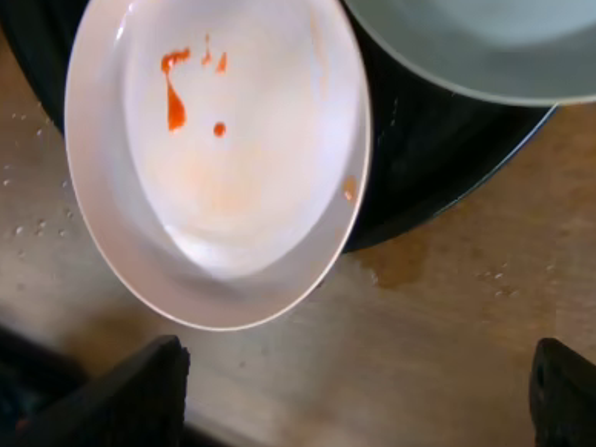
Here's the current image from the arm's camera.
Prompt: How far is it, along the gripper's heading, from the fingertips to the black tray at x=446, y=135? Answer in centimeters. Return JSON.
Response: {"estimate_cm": 12.1}

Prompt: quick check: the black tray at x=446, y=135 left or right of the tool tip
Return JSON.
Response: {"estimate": "right"}

